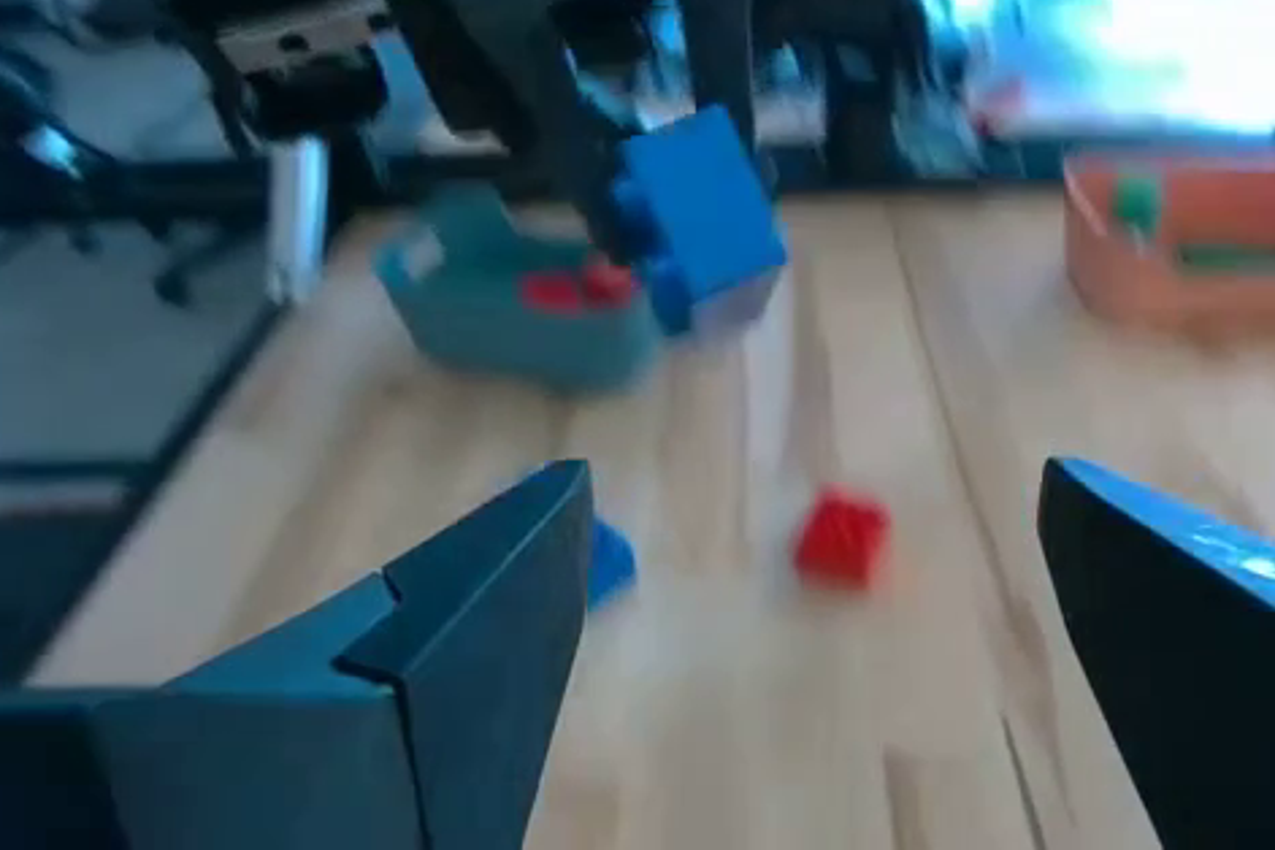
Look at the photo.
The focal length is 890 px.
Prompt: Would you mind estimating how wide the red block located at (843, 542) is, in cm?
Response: 3.2 cm

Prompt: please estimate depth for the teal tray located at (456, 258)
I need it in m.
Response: 0.505 m

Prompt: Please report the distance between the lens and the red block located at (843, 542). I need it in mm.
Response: 347 mm

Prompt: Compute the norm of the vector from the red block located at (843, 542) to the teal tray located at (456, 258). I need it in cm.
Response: 29.0 cm

